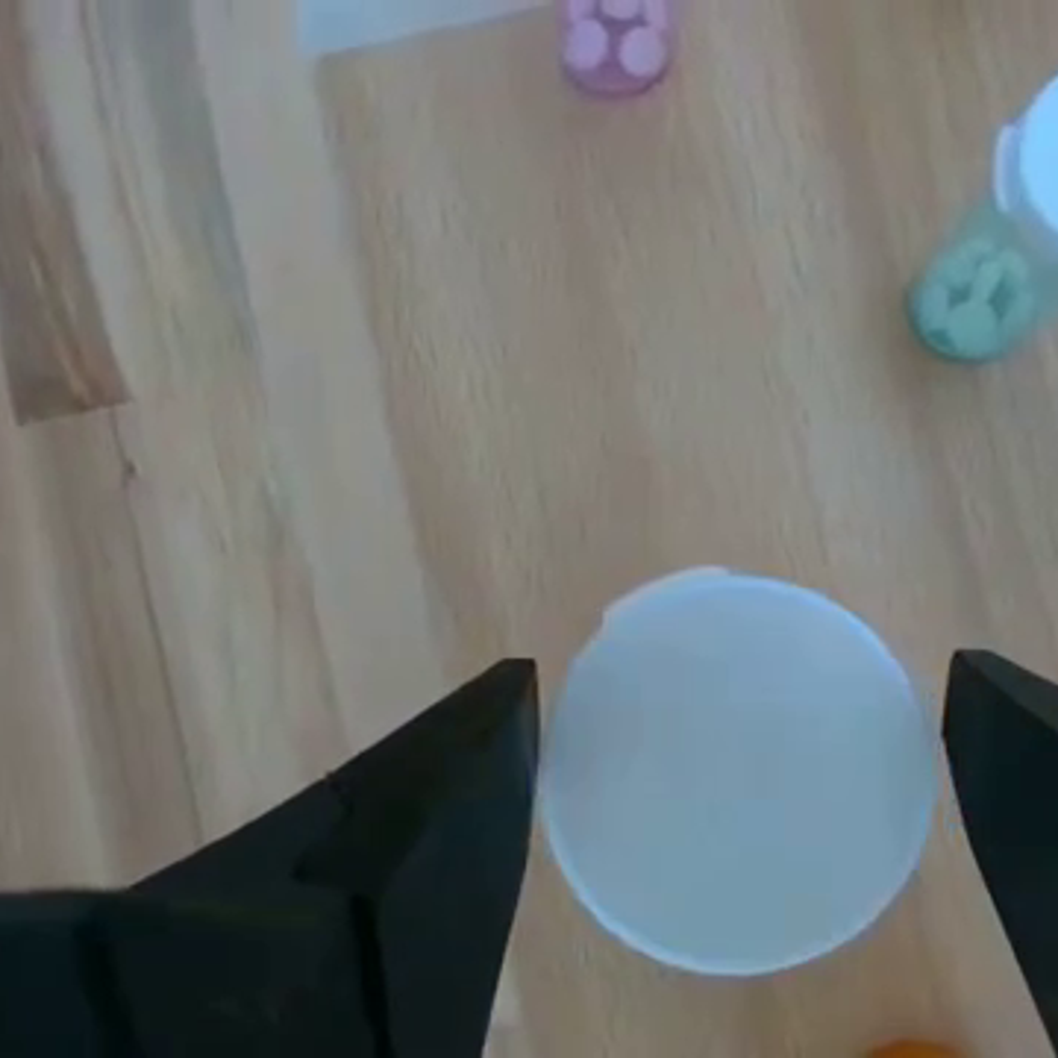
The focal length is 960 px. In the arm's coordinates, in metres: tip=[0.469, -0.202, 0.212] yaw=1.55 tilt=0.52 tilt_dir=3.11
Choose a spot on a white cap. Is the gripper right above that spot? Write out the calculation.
White cap: at (733, 771)
Spot straight below the gripper: (748, 698)
Gap right in the image ≈ -0.004 m
Gap up in the image ≈ -0.007 m
Image right, in the arm's axes = (cos(yaw), sin(yaw)) = (cos(1.55), sin(1.55)) = (0.021, 1.000)
Image up, in the arm's axes = (-sin(yaw), cos(yaw)) = (-1.000, 0.021)
Move = gap right × image right + gap up × image up = -0.004 × (0.021, 1.000) + (-0.007) × (-1.000, 0.021) = (0.007, -0.004) m
Target = tip + move = (0.469, -0.202) + (0.007, -0.004) = (0.476, -0.206) m
Distance to move = √(0.007² + (-0.004)²) = 0.008 m
Lined up (within 0.02 m)? 0.008 < 0.02, so yes
